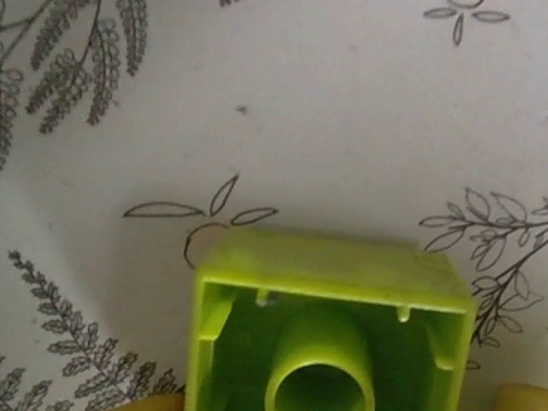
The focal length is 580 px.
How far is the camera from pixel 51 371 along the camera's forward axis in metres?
0.096

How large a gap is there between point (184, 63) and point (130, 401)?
5.4 cm

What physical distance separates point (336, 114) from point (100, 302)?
0.046 m

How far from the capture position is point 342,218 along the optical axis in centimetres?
8.6

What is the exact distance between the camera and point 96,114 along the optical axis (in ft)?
0.283

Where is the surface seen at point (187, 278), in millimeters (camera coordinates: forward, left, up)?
(90, 13, -11)

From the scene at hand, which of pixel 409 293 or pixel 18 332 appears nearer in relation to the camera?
pixel 409 293

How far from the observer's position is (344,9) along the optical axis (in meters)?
0.079

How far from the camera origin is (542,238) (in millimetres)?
83

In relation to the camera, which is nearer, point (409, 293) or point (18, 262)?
point (409, 293)

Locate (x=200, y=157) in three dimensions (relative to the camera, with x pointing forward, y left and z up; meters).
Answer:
(0.086, 0.010, 0.007)

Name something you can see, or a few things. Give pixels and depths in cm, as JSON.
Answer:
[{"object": "upturned lime brick", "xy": [324, 399], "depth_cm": 7.6}]

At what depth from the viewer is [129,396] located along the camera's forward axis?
96 mm

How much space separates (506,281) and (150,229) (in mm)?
54

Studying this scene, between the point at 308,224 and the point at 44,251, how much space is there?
4.1cm

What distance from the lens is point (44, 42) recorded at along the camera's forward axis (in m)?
0.085

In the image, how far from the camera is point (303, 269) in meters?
0.070
